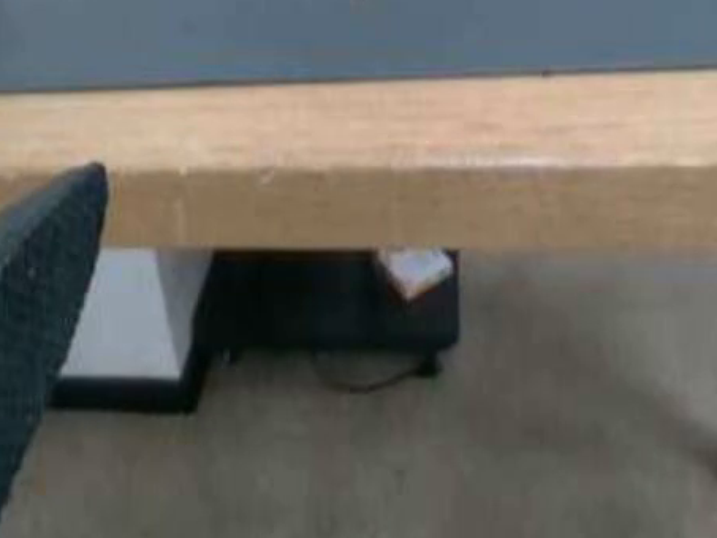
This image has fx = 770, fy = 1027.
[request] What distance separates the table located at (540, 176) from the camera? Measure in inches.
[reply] 7.2 inches, roughly.
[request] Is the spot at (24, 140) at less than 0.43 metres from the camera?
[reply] yes
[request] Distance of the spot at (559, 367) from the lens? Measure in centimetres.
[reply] It's about 120.1 centimetres away.
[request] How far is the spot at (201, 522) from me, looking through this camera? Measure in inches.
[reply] About 42.0 inches from the camera.
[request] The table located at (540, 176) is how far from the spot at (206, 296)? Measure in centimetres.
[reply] I'd say 110.6 centimetres.
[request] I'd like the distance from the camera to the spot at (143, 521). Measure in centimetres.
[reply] Estimated at 107.8 centimetres.
